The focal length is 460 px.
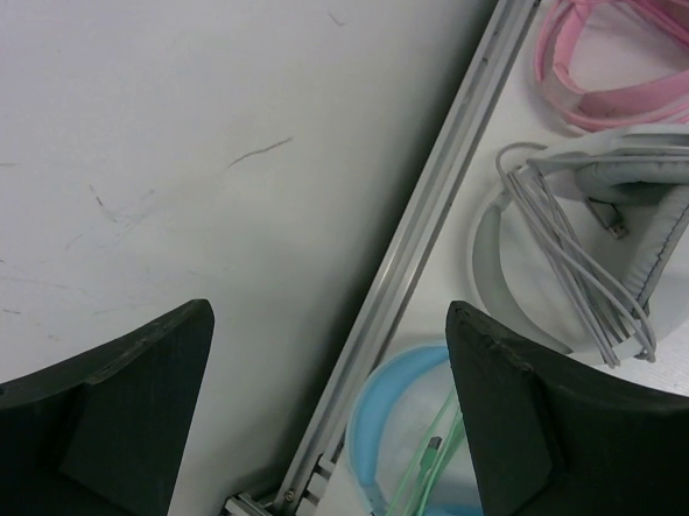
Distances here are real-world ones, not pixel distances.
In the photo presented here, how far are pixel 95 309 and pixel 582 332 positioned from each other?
1.229 feet

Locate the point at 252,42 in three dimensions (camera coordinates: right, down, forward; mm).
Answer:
(-65, -152, 317)

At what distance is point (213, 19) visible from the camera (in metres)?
0.286

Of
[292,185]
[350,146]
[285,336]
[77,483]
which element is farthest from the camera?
[285,336]

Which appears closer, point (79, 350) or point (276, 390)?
point (79, 350)

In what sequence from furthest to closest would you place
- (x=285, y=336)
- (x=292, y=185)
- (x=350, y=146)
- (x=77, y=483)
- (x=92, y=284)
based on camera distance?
(x=285, y=336) → (x=350, y=146) → (x=292, y=185) → (x=92, y=284) → (x=77, y=483)

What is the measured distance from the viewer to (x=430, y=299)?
18.42 inches

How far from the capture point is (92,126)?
259 mm

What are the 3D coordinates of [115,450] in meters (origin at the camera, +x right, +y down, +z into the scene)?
(-0.045, 0.038, 0.088)

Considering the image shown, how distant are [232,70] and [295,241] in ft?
0.598

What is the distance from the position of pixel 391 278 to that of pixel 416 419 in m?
0.162

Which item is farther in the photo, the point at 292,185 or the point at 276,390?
the point at 276,390

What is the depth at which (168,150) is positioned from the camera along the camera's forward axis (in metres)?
0.297

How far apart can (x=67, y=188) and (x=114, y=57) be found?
0.262 feet

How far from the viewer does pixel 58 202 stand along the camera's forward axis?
262mm

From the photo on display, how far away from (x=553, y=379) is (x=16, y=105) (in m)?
0.273

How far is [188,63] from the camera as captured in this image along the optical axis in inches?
11.20

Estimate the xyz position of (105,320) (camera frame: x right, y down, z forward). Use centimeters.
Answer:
(-16.8, 4.4, 31.6)

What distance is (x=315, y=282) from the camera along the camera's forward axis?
20.06 inches

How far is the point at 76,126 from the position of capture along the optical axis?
0.253 metres

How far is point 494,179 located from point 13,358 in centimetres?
43.6

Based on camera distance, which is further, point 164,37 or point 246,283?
point 246,283

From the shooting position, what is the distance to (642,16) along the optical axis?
41.9 cm
